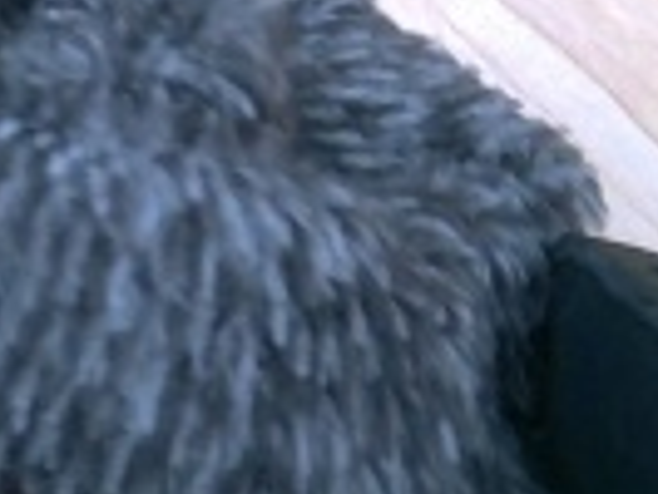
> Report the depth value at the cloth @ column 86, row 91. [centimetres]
8.0 centimetres
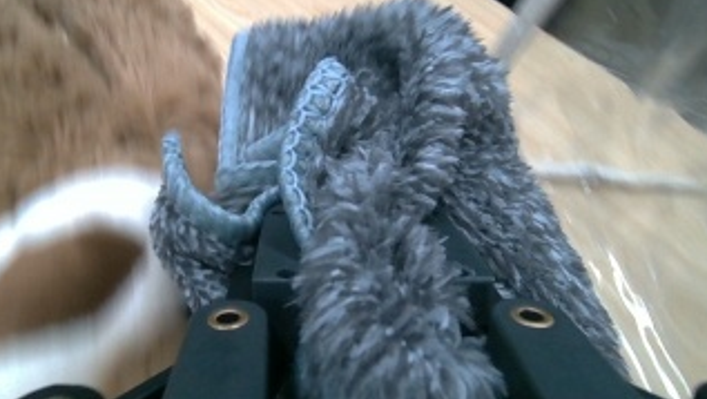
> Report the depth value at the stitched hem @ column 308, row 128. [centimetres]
10.1 centimetres
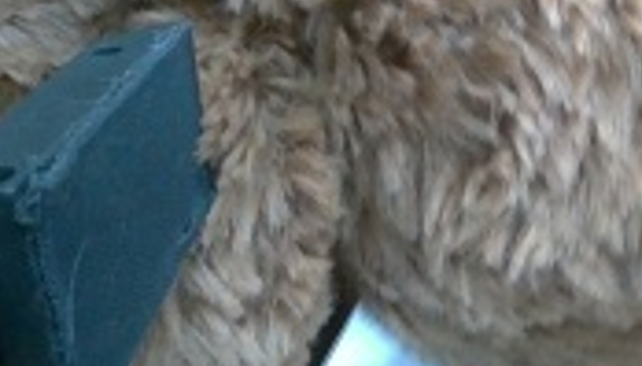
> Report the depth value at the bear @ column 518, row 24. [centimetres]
9.4 centimetres
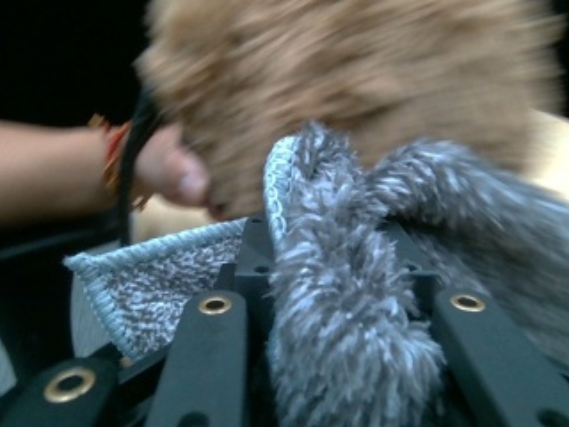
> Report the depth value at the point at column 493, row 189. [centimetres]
9.5 centimetres
